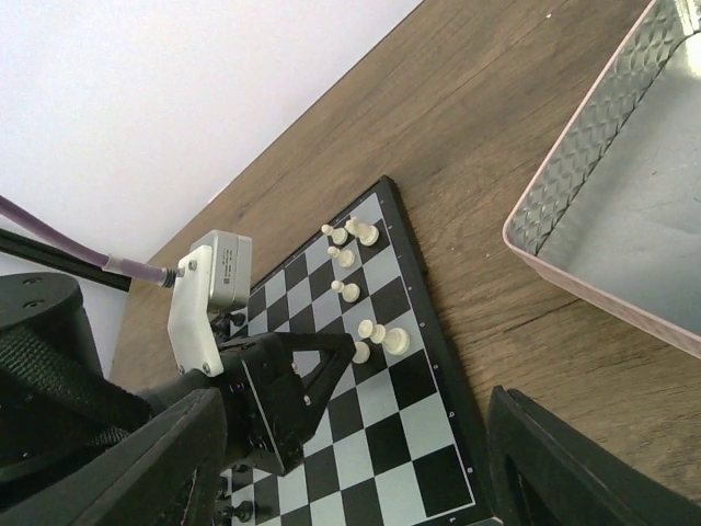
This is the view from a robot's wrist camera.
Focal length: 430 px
In the eye-in-hand camera, how far vertically is the board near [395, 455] from the gripper's approach line? down 0.156 meters
Tell me the distance from the viewpoint to the board. ~0.272 meters
Is the tan tray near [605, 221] positioned to the left or right of the gripper in this frame? right
Distance from the jaw tips to the tan tray along the approach axis? ~0.167 meters
On which side, left or right, of the fingers is the board? right
distance gripper fingertips→the small pawn near [348, 290]? ~0.256 meters
